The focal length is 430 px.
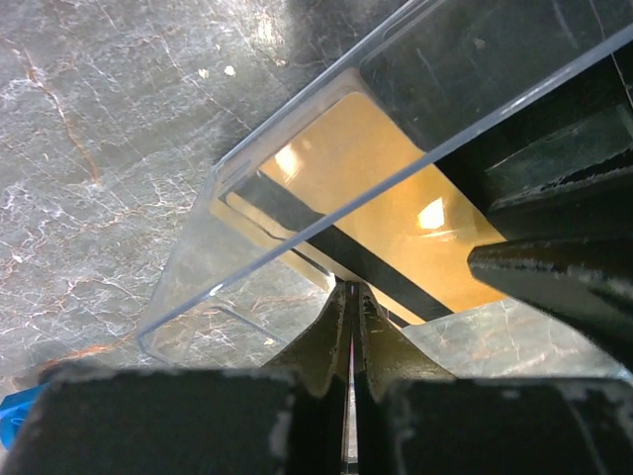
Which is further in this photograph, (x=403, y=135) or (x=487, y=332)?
(x=487, y=332)

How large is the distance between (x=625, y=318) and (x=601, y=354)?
16.6 cm

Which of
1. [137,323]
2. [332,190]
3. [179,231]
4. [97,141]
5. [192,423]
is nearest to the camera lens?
[192,423]

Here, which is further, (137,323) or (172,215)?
(137,323)

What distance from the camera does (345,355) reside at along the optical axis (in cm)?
8.6

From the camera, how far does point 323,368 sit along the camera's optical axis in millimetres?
77

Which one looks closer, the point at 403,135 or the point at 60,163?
the point at 403,135

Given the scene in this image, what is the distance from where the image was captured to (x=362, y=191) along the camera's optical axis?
9.5 cm

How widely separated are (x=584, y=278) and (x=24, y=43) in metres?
0.14

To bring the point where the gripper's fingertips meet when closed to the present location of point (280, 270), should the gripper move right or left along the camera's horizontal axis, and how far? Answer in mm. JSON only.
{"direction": "left", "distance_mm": 27}

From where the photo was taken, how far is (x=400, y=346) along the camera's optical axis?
0.09 meters

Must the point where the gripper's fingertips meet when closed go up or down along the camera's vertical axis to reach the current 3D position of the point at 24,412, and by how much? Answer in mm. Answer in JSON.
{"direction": "down", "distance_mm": 70}

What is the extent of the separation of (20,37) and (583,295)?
146mm

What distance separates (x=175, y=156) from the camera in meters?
0.14

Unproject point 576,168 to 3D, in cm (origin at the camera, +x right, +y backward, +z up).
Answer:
(8.1, -12.6, 2.2)

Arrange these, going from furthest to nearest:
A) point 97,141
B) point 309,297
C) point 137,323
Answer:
point 137,323
point 309,297
point 97,141

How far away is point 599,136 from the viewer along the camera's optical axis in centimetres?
11.8

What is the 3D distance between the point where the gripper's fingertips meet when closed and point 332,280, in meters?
0.02

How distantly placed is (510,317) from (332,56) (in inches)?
5.47

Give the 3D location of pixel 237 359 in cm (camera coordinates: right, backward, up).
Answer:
(-4.0, -22.4, -6.3)

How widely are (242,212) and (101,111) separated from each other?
0.05 m

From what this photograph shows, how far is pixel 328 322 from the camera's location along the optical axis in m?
0.11

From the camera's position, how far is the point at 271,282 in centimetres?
17.8

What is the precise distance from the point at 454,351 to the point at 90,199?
0.17m

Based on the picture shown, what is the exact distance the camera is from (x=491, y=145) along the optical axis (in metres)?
0.12

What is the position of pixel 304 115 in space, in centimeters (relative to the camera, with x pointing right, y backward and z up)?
(-0.3, -11.9, 3.4)

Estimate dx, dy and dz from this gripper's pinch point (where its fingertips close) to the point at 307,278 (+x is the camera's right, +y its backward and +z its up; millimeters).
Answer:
(-16, -27, 2)
